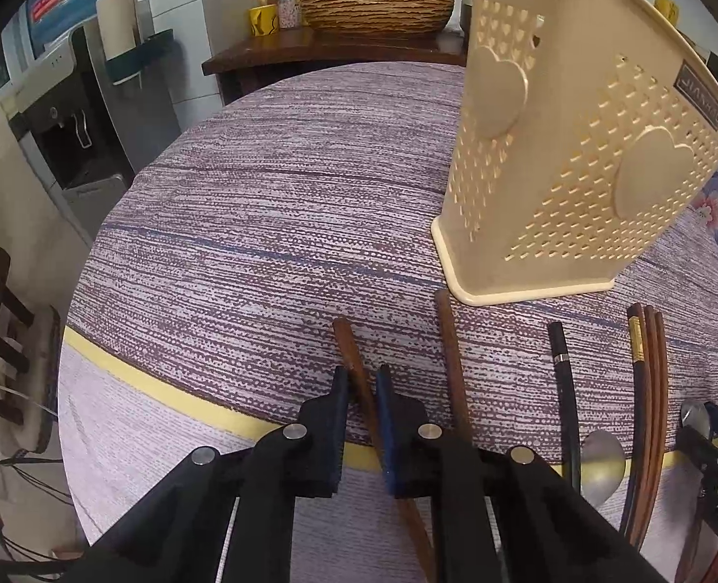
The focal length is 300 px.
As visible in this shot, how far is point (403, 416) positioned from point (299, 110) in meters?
0.293

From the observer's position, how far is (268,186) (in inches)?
7.69

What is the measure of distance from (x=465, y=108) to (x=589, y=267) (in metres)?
0.108

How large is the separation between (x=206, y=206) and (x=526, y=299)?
0.214m

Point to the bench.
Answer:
[34, 378]

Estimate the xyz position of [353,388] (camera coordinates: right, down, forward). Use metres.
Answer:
(-0.002, 0.042, 0.125)

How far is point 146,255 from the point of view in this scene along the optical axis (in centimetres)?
16.5

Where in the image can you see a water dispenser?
[64, 132]

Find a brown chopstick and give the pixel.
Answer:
(349, 346)

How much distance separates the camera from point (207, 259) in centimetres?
16.3

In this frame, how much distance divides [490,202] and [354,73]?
1.129ft

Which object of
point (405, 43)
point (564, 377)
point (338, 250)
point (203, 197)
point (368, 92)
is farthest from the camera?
point (405, 43)

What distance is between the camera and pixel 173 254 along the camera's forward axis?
0.165 m

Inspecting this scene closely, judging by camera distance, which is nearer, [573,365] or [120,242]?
[573,365]

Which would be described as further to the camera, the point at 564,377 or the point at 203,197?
the point at 203,197

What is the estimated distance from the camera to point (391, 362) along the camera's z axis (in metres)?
0.133

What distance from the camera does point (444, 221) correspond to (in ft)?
0.520

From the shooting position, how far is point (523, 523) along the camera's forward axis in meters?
0.042

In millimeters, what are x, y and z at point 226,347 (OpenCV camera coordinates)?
(-65, 27, 135)

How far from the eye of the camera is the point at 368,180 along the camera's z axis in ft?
0.645
